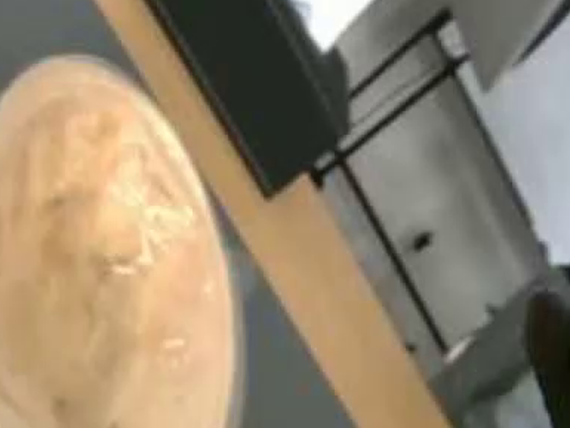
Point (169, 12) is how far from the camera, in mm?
600 millimetres
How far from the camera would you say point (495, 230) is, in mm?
3307 millimetres
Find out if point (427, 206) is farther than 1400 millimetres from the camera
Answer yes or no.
Yes
